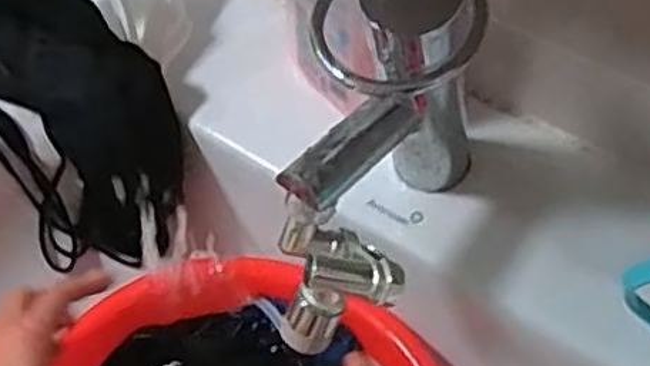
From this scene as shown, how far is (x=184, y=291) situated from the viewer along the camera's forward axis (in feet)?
1.989

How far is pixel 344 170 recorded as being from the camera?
416mm

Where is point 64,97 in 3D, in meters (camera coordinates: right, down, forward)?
(-0.186, -0.061, 0.596)

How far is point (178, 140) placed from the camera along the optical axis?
591mm

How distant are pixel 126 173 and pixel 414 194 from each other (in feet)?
0.660

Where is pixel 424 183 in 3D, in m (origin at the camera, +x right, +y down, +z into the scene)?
(0.064, 0.000, 0.547)

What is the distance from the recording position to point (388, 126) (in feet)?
1.451

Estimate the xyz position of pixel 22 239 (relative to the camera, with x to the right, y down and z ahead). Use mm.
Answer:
(-225, 42, 610)

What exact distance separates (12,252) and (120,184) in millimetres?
111

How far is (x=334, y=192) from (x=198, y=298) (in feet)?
0.750

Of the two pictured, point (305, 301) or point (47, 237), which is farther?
point (47, 237)

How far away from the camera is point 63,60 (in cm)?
60.3

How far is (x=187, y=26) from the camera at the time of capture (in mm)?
620

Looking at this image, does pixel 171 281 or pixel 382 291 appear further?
pixel 171 281

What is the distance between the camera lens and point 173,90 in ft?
1.972

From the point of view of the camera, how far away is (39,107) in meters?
0.602

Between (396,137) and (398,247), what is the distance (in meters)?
0.103

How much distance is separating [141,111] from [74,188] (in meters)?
0.109

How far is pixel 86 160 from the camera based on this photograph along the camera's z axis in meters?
0.594

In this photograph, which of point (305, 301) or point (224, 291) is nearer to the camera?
point (305, 301)

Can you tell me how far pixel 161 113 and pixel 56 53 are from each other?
95 mm
